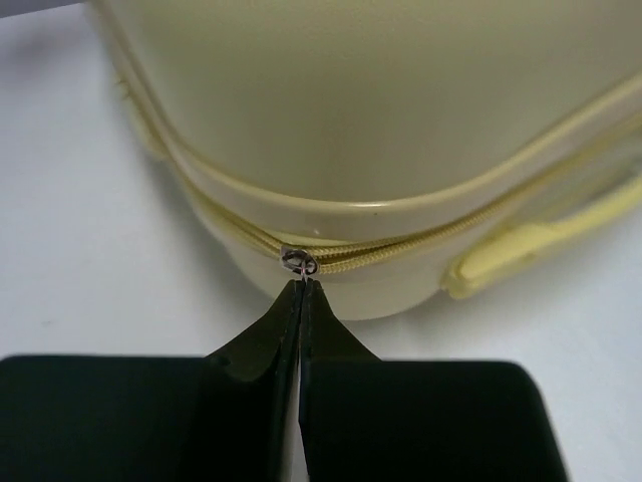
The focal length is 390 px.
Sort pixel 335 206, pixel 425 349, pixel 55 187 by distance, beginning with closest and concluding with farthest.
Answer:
pixel 335 206, pixel 425 349, pixel 55 187

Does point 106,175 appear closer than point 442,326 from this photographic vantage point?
No

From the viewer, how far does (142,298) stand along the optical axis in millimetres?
267

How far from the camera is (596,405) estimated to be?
21.5cm

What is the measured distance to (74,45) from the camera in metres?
0.443

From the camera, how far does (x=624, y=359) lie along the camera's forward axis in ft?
0.743

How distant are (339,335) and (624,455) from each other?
208 mm

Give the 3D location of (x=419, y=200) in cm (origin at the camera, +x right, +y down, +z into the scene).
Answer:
(3.3, -1.5, 13.2)

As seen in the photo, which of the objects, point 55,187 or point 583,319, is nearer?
point 583,319

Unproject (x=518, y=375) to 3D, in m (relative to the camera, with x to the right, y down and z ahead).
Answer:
(0.018, 0.011, 0.035)

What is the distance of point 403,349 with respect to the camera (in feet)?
0.780

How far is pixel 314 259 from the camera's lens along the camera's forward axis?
14.1 cm

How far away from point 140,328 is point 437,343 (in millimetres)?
189

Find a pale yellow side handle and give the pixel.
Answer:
(531, 246)

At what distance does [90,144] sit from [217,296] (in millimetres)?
206

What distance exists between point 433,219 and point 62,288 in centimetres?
26.3

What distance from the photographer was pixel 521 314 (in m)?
0.244

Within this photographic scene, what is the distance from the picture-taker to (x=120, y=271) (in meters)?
0.279
